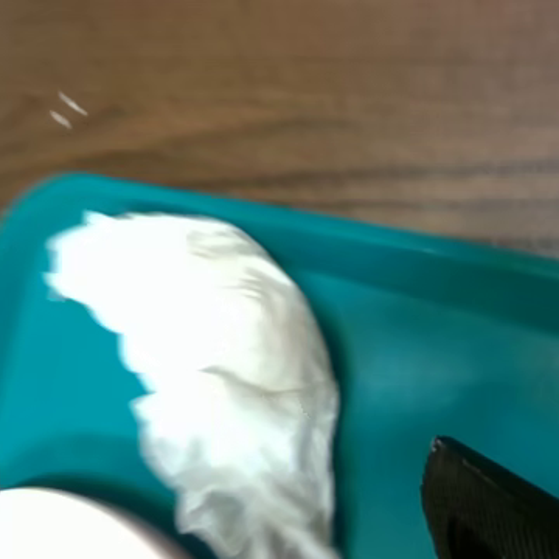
[INFO] required lateral move for the teal tray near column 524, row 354: right
[INFO] jaw tips to the teal tray forward along the gripper's axis (centimeters): 3.9
